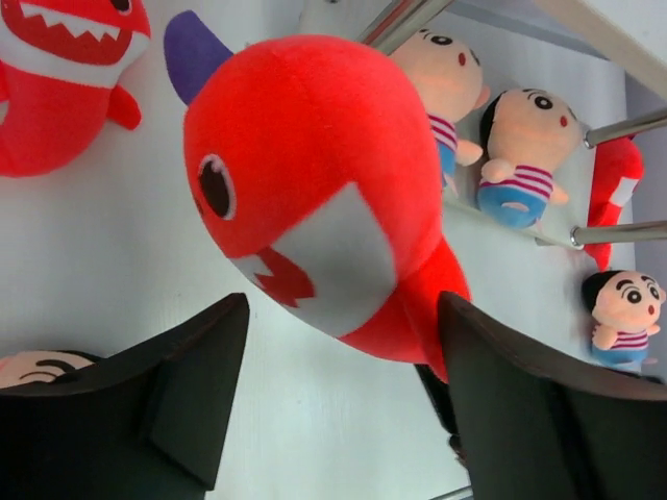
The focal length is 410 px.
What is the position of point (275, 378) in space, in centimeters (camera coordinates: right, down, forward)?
(-7.3, 14.8, 47.1)

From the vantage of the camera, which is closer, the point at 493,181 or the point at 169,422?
the point at 169,422

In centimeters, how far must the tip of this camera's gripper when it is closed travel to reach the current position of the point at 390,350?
2.8

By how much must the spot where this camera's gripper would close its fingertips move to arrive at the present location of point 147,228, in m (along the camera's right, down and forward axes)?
(-0.199, -0.042, 0.270)

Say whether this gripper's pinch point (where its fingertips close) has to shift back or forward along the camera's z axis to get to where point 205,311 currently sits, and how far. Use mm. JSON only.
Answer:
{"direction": "back", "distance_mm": 28}

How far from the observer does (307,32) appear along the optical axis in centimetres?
44.0

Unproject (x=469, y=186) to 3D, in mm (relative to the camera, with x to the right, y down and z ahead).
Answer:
(167, -81, 520)

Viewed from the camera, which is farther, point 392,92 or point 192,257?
point 192,257

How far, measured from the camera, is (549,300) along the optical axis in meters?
0.68

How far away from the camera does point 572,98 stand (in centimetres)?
72.4

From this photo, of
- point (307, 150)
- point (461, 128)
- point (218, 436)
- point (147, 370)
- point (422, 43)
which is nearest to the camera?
point (147, 370)

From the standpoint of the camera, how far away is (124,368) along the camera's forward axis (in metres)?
0.08

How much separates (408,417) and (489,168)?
338 millimetres

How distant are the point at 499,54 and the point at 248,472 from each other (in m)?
0.70

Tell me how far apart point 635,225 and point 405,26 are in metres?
0.47

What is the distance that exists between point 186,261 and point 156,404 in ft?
1.25

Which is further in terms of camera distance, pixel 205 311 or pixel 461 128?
pixel 461 128

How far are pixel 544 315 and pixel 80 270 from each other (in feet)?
2.16

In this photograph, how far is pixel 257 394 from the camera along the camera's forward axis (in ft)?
1.51

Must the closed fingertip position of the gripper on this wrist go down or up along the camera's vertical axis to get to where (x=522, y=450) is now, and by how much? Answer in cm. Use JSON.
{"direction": "down", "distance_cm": 1.9}

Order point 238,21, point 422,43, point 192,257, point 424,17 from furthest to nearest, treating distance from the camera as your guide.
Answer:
point 238,21 → point 192,257 → point 422,43 → point 424,17

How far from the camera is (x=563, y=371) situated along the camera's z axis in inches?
3.01

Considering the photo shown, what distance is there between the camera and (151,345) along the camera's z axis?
95 millimetres

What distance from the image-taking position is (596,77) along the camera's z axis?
0.76m

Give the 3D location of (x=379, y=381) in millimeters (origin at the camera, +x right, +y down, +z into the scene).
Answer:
(53, 171, 529)

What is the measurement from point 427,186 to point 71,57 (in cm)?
33.5

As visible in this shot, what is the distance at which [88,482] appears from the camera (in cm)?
6.1
